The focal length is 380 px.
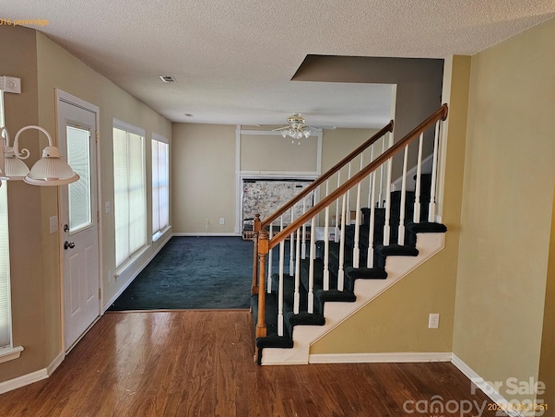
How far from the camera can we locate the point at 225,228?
7945 millimetres

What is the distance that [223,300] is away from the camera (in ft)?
13.7

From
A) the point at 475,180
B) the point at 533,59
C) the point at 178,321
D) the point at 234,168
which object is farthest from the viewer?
the point at 234,168

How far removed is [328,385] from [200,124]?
6082 mm

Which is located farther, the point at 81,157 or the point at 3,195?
the point at 81,157

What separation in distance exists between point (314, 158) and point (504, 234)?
5.67 meters

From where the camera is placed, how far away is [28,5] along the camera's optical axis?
2.04 metres

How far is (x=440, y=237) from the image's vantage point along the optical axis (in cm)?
289

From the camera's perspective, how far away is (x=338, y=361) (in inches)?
115

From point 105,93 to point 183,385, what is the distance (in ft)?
9.03

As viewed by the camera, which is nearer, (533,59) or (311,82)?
(533,59)

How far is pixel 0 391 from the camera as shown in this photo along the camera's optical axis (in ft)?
7.80

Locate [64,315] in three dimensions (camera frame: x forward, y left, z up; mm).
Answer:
(2826, 1602, -799)

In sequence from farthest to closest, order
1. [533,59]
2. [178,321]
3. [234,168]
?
[234,168] > [178,321] > [533,59]

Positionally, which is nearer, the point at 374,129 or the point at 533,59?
the point at 533,59

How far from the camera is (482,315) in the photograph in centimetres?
266

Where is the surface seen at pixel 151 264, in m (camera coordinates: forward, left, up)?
(5.58, 1.86, -0.82)

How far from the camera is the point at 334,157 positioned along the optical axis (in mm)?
7968

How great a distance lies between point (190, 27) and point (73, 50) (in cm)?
111

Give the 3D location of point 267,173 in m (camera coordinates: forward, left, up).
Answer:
(7.87, 0.20, 0.72)

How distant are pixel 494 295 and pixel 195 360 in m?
2.17

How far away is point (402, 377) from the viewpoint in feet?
9.07

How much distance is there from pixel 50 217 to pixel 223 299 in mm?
2105
